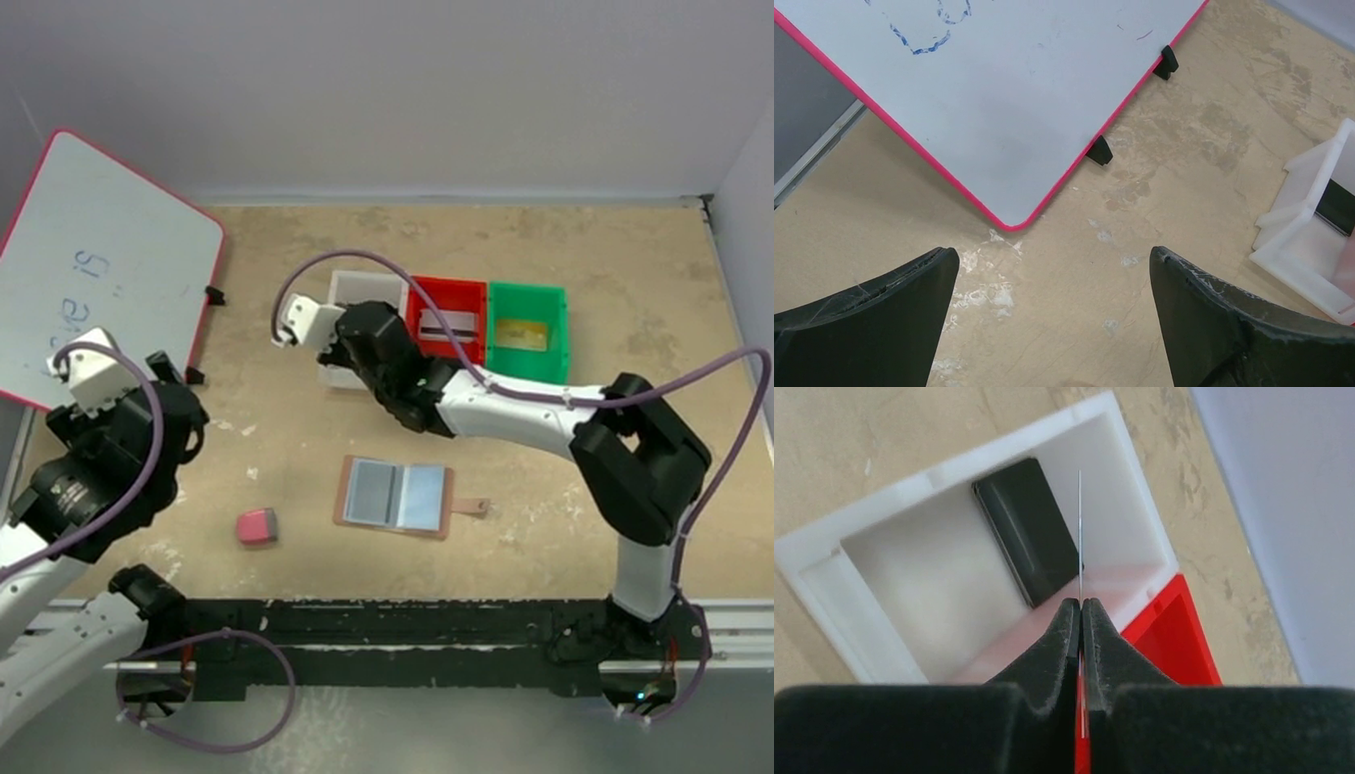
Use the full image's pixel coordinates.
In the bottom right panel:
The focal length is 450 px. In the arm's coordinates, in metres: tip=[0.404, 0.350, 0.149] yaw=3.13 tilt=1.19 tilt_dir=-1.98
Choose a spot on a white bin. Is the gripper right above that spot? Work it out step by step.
White bin: at (940, 484)
Spot straight below the gripper: (915, 610)
Gap right in the image ≈ -0.024 m (as if seen from straight overhead; perspective puts the point's pixel right of the landing spot)
Gap up in the image ≈ 0.051 m
Image right, in the arm's axes = (cos(yaw), sin(yaw)) = (cos(3.13), sin(3.13)) = (-1.000, 0.012)
Image up, in the arm's axes = (-sin(yaw), cos(yaw)) = (-0.012, -1.000)
Move = gap right × image right + gap up × image up = -0.024 × (-1.000, 0.012) + 0.051 × (-0.012, -1.000) = (0.023, -0.051) m
New position = tip + move = (0.404, 0.350) + (0.023, -0.051) = (0.427, 0.299) m
Distance to move = √(0.023² + (-0.051)²) = 0.056 m
Lined up (within 0.02 m)? 0.056 ≥ 0.02, so no
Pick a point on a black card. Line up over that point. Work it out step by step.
Black card: at (1030, 528)
Spot straight below the gripper: (915, 610)
Gap right in the image ≈ 0.072 m
Gap up in the image ≈ 0.055 m
Image right, in the arm's axes = (cos(yaw), sin(yaw)) = (cos(3.13), sin(3.13)) = (-1.000, 0.012)
Image up, in the arm's axes = (-sin(yaw), cos(yaw)) = (-0.012, -1.000)
Move = gap right × image right + gap up × image up = 0.072 × (-1.000, 0.012) + 0.055 × (-0.012, -1.000) = (-0.073, -0.054) m
New position = tip + move = (0.404, 0.350) + (-0.073, -0.054) = (0.331, 0.296) m
Distance to move = √((-0.073)² + (-0.054)²) = 0.091 m
Already lined up (within 0.02 m)? 0.091 ≥ 0.02, so no
